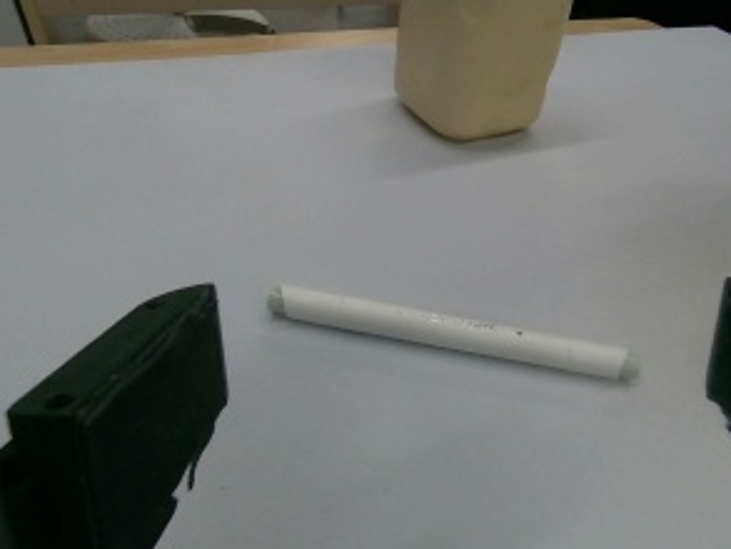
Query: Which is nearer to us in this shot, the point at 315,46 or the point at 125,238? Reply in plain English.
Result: The point at 125,238, I think.
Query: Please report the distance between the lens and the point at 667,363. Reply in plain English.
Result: Approximately 21.5 cm.
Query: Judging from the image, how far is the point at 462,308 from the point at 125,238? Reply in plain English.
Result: approx 15.5 cm
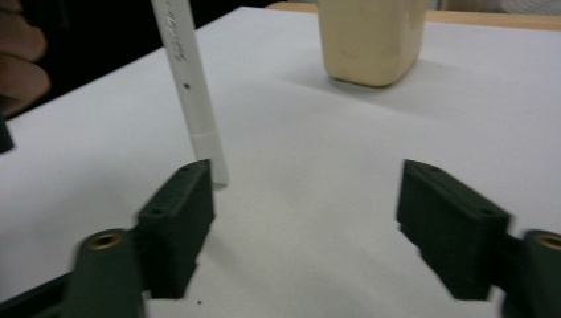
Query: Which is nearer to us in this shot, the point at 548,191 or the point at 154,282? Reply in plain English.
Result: The point at 154,282, I think.
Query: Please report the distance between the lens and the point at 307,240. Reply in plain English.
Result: Approximately 17.8 cm.
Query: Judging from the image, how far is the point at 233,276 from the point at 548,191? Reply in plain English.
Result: approx 19.3 cm
